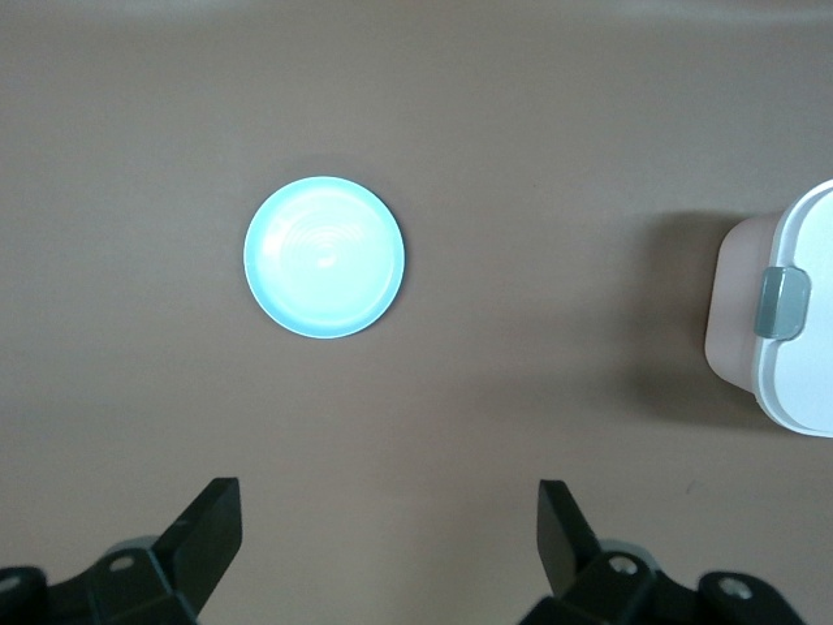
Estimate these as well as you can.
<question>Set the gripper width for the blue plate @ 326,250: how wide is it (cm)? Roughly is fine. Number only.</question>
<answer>19</answer>
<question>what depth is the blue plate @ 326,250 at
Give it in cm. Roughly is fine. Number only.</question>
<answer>60</answer>
